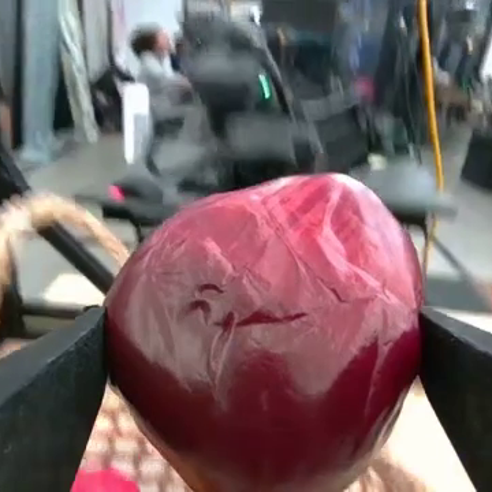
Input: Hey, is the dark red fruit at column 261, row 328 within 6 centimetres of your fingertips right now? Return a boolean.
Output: True
